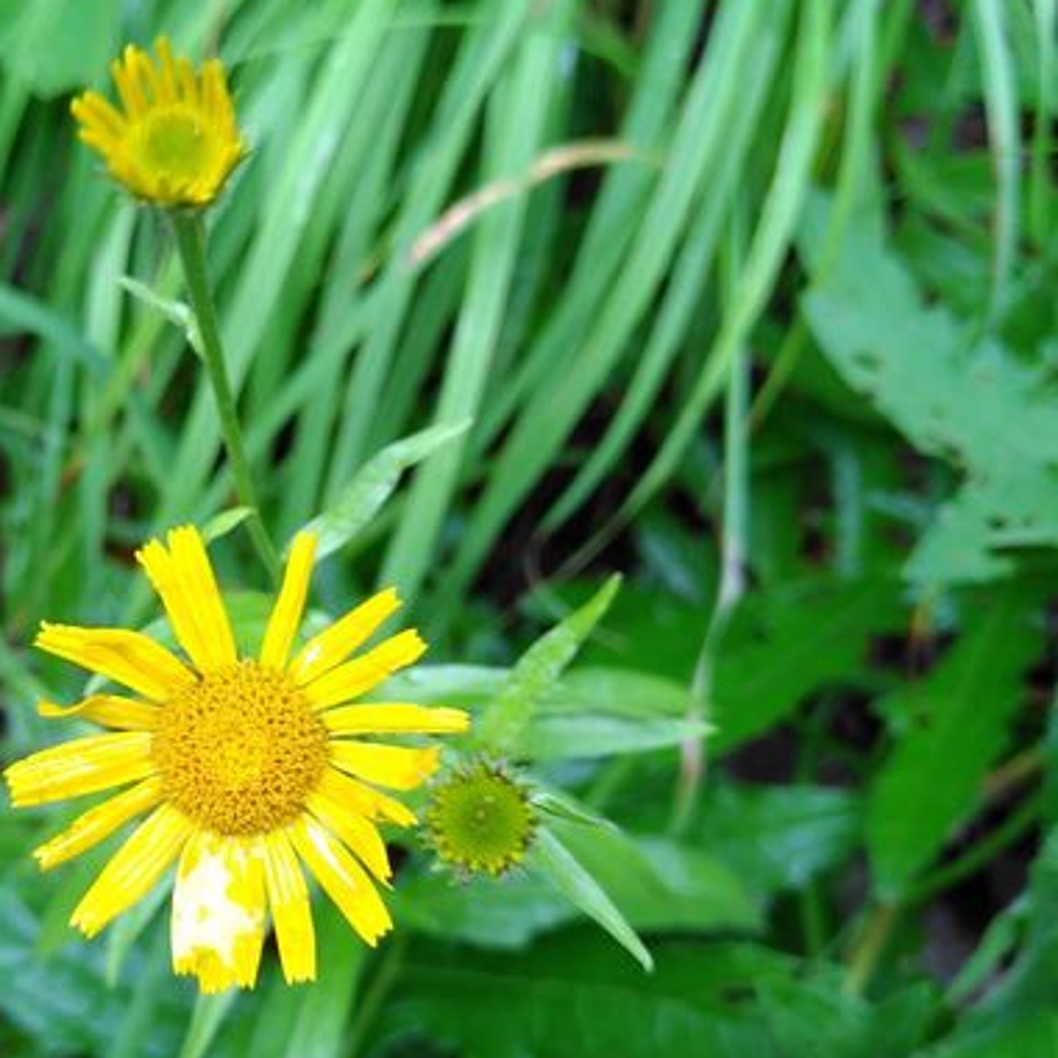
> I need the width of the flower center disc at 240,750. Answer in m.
0.018m
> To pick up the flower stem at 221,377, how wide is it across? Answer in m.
0.002m
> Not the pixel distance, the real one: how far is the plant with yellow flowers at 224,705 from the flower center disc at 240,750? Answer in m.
0.005m
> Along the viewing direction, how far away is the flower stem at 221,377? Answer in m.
0.256m
